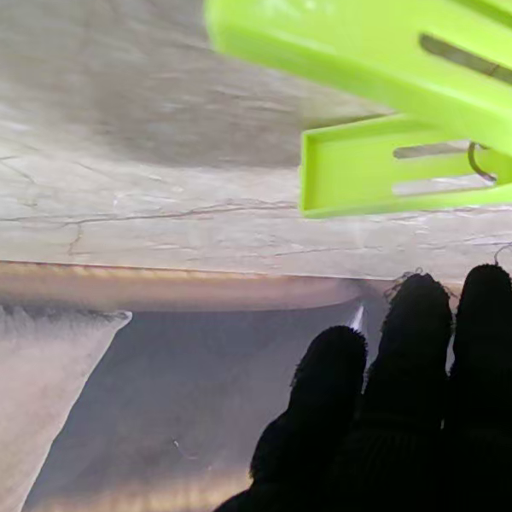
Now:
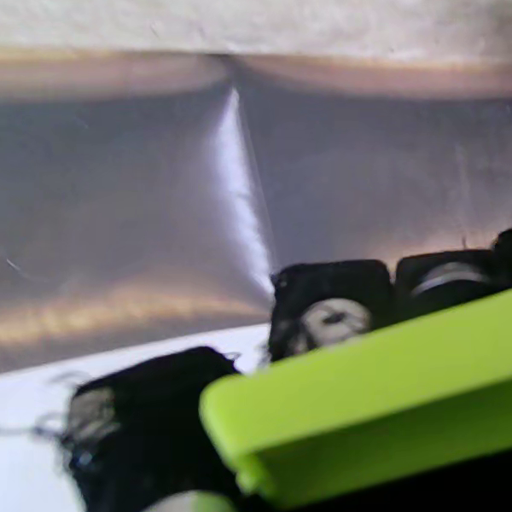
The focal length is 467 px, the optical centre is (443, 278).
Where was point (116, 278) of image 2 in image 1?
[247, 457]
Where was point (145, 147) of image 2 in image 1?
[288, 346]
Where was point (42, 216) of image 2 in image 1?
[203, 399]
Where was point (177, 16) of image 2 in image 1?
[343, 266]
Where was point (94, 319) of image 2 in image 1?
[224, 493]
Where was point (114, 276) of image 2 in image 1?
[246, 454]
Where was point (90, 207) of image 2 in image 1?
[239, 394]
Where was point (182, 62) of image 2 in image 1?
[327, 283]
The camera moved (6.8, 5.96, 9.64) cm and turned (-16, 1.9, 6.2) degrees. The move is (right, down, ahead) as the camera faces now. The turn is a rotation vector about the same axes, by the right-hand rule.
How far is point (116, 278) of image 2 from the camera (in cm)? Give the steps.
Same point in image 1: (247, 457)
Lens distortion: small
With the camera's turn undone = (247, 457) rotated by (16, -1.9, -6.2) degrees = (255, 340)
Shift in x = 255 - 116 = 139 px
Pixels from centre = 255 - 443 = -188 px
Depth = (focal length * move right - pixels from centre * move ahead) / shift = (467 * 6.8 - (-188) * 9.64) / 139 = (3175.6 - (-1812.32)) / 139 = 4987.92 / 139 = 35.9 cm
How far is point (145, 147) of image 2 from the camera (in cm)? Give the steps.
Same point in image 1: (288, 346)
Lens distortion: small
With the camera's turn undone = (288, 346) rotated by (16, -1.9, -6.2) degrees = (273, 232)
Shift in x = 273 - 145 = 128 px
Pixels from centre = 273 - 443 = -170 px
Depth = (focal length * move right - pixels from centre * move ahead) / shift = (467 * 6.8 - (-170) * 9.64) / 128 = (3175.6 - (-1638.8)) / 128 = 4814.4 / 128 = 37.6 cm
